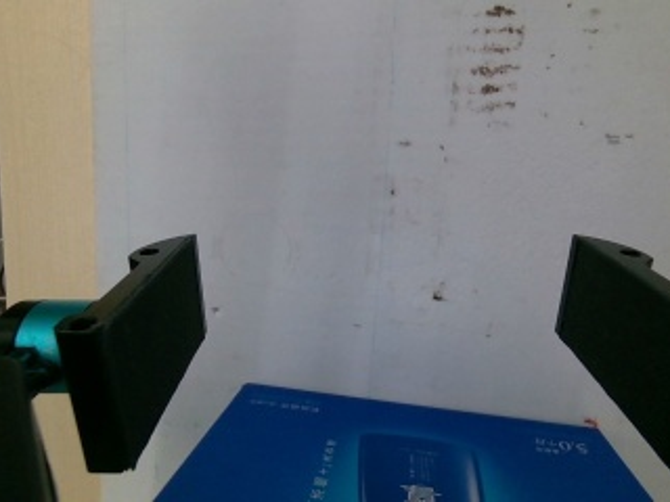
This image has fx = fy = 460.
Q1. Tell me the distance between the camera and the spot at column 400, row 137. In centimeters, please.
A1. 28.8 centimetres

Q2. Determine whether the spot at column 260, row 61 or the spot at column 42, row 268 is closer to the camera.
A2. The spot at column 260, row 61

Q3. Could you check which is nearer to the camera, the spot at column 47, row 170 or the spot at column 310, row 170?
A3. The spot at column 310, row 170

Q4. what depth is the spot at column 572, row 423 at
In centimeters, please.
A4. 30.3 centimetres

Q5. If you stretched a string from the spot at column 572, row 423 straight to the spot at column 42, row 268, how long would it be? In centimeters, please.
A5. 40.9 centimetres

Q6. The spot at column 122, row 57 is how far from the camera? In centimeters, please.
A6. 30.4 centimetres

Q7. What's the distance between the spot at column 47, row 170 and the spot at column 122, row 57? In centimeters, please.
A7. 11.1 centimetres

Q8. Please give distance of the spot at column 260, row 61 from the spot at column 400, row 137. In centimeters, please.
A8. 10.2 centimetres

